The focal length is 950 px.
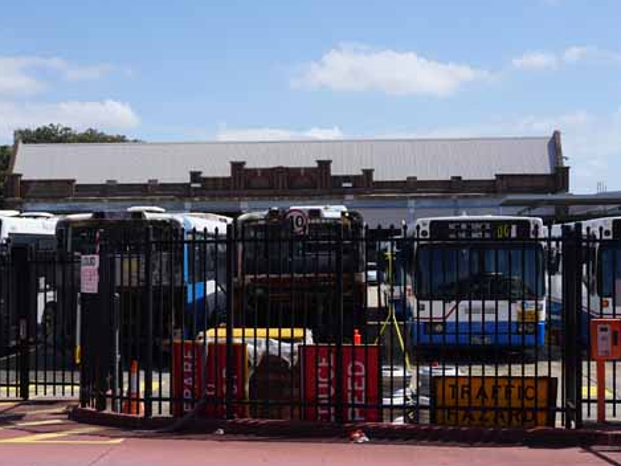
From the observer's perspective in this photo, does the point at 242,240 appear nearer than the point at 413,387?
Yes

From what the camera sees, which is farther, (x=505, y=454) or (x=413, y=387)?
(x=413, y=387)

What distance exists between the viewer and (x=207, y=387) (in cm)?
1074

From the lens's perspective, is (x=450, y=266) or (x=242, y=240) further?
(x=450, y=266)

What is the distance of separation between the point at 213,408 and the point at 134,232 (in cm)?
765

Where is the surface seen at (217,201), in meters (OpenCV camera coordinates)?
(-5.37, -1.80, 55.04)

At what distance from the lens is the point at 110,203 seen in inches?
2154

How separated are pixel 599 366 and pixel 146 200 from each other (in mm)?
47331

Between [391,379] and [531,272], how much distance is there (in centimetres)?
781

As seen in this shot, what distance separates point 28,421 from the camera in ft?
36.9

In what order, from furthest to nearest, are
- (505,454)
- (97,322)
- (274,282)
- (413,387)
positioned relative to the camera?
(274,282)
(413,387)
(97,322)
(505,454)

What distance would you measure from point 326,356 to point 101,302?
2724 mm

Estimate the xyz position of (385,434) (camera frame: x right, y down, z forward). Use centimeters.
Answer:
(79, 212, 1004)

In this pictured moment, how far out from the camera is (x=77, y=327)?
1411 centimetres

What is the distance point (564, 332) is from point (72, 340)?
767 cm

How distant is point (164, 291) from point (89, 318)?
15.9 ft

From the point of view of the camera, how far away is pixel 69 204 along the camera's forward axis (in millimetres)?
54306

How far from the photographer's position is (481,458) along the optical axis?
361 inches

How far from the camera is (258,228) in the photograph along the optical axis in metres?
18.5

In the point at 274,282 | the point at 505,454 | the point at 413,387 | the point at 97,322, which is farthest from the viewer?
the point at 274,282

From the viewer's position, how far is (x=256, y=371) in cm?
1066

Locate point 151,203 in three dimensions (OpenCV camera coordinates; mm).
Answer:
(-9200, -1725, 54950)

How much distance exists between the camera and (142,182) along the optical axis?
57.1 metres
